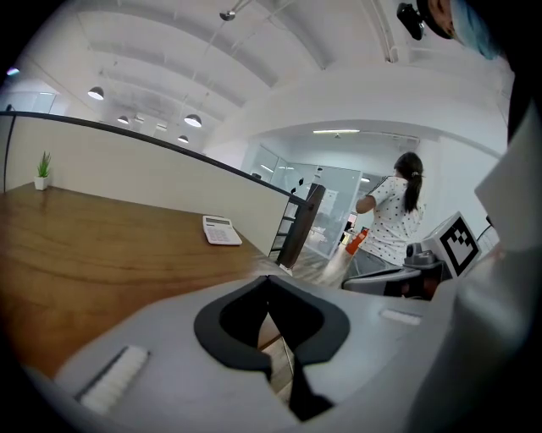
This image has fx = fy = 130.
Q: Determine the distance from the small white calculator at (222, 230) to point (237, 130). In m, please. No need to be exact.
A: Approximately 3.73 meters.
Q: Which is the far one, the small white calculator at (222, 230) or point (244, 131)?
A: Point (244, 131), it's more distant.
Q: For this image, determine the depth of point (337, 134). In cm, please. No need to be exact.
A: Maybe 265 centimeters.
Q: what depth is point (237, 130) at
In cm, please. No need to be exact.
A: It's 318 centimeters away.
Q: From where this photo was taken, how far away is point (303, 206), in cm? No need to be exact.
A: Roughly 139 centimeters.
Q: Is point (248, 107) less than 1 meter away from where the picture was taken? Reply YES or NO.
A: NO
